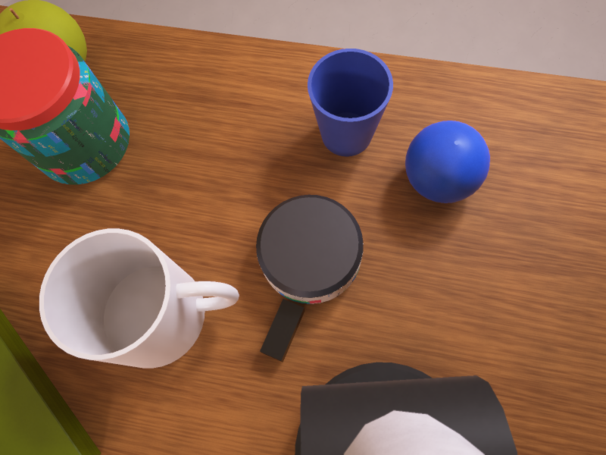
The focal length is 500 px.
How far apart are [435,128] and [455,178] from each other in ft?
0.14

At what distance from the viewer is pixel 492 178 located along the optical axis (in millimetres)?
441

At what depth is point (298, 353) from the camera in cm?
40.1

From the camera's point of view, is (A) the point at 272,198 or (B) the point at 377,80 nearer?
(B) the point at 377,80

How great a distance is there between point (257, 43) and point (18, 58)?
0.22 metres

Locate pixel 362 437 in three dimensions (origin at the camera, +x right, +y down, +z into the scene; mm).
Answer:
(28, 100, 240)

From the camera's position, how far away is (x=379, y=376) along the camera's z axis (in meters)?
0.36

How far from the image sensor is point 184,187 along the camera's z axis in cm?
45.3

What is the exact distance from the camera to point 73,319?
0.36 meters

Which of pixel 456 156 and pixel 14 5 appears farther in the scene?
pixel 14 5

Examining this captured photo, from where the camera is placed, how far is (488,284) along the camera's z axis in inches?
16.21

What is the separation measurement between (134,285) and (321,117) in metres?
0.21

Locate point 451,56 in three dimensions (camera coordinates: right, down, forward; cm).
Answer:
(39.6, -45.6, 134.3)

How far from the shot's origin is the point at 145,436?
387mm

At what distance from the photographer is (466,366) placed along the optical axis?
392 millimetres

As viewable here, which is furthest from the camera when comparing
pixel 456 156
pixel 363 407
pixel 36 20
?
pixel 36 20

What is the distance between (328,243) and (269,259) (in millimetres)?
48
